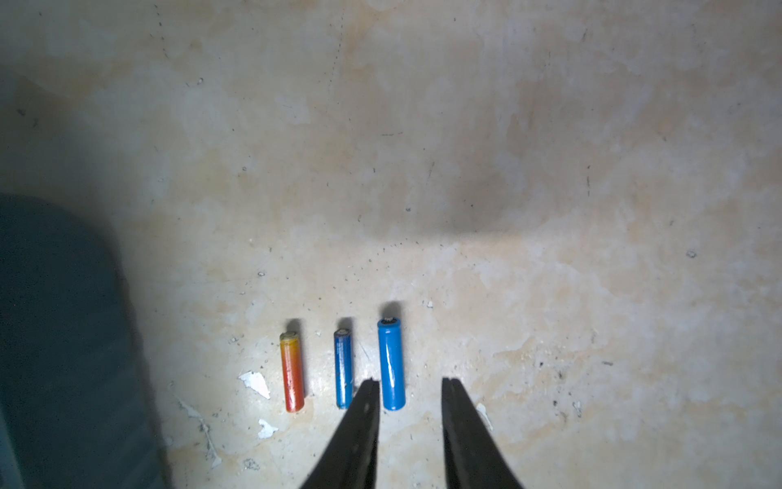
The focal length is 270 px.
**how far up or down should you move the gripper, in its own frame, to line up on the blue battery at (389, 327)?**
down by 2.3 cm

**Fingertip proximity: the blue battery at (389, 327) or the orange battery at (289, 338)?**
blue battery

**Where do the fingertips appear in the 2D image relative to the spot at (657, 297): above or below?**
below

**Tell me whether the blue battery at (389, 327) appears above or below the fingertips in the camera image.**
above

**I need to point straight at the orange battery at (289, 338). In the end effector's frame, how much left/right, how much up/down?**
left by 6.3 cm, then down by 2.8 cm

